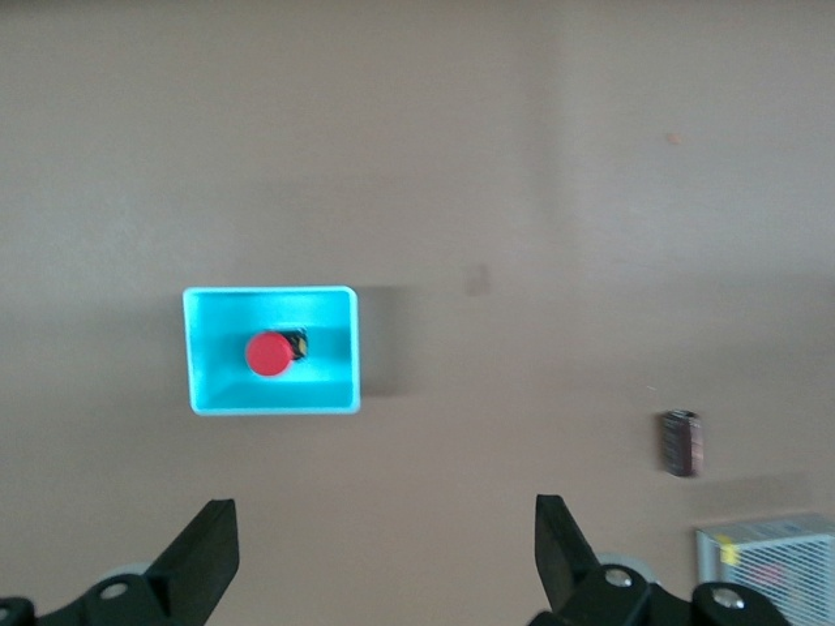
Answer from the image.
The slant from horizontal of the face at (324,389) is 82°.
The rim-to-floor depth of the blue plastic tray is 6.8cm.
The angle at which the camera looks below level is 84°.
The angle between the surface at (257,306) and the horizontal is 1°.
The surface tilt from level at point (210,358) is 85°.
